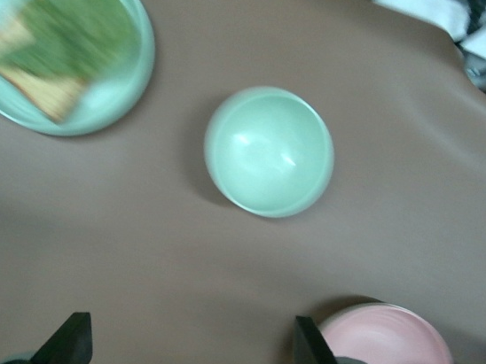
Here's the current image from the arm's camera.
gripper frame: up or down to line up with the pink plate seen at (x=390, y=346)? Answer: down
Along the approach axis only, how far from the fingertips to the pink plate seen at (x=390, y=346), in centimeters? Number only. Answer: 25.0
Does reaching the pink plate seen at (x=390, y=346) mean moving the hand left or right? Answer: right
